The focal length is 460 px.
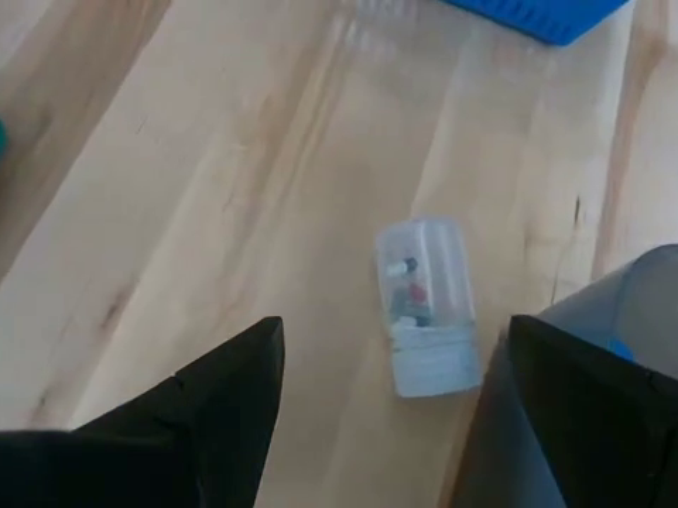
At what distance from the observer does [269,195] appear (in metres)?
0.196

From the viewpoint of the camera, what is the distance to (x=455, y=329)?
0.529ft

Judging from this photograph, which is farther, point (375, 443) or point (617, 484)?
point (375, 443)

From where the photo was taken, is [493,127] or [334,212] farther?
[493,127]

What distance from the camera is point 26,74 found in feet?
0.647

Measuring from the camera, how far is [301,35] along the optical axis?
0.221 metres

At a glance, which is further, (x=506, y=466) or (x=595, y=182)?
(x=595, y=182)

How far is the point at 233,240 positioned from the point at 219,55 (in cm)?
8.9

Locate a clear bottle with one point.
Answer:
(427, 323)

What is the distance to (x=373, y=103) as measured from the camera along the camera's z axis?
0.708 feet

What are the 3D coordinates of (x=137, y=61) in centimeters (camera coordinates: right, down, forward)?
(-8.8, -8.5, 20.6)

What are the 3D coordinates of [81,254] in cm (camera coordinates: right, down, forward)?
(-9.8, 0.0, 17.9)

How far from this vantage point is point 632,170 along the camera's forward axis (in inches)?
8.87

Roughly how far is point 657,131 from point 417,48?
0.135 meters

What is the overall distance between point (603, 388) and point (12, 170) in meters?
0.212

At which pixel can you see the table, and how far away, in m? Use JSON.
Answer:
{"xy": [185, 212], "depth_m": 0.189}

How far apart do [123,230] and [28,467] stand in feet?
0.528

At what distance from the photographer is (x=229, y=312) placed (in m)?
0.180

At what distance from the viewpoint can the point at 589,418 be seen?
74mm
